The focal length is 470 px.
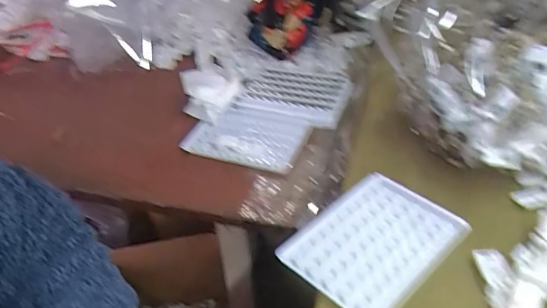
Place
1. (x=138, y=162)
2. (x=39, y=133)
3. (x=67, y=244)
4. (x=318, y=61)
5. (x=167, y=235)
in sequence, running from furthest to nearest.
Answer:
(x=167, y=235) → (x=318, y=61) → (x=39, y=133) → (x=138, y=162) → (x=67, y=244)

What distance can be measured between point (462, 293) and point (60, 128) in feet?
1.672

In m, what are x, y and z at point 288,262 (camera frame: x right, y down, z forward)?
(0.011, 0.083, 0.353)

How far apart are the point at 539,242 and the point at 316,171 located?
0.223 m

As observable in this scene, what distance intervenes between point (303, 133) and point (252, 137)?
0.199 ft

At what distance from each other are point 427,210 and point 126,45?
0.499 m

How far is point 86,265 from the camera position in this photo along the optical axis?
33.1 centimetres

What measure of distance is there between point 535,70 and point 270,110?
0.293m

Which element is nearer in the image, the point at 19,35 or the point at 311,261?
the point at 311,261

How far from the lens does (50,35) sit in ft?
2.552

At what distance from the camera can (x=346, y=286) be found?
333 millimetres

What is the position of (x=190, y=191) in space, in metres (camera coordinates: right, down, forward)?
(-0.084, 0.038, 0.481)

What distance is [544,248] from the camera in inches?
13.07

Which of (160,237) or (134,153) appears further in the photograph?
(160,237)

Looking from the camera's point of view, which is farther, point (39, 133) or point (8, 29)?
point (8, 29)

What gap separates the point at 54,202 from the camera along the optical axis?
13.43 inches

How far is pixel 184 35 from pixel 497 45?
47.7cm

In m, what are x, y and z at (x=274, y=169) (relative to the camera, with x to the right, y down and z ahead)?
(0.001, 0.017, 0.511)

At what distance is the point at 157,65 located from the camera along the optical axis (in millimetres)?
700

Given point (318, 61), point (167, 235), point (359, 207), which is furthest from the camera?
point (167, 235)

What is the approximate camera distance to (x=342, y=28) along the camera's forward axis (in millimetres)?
691

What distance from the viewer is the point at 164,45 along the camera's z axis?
2.452 feet

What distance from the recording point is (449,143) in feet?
1.334
